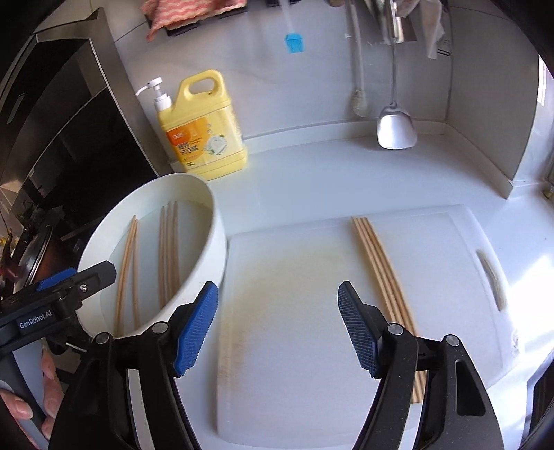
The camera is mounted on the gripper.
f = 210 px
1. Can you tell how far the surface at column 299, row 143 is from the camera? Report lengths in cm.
It's 45 centimeters away.
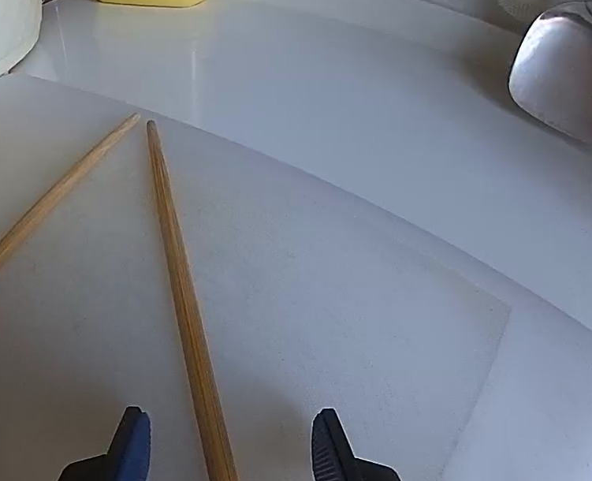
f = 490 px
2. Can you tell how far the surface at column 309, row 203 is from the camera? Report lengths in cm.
It's 20 centimeters away.
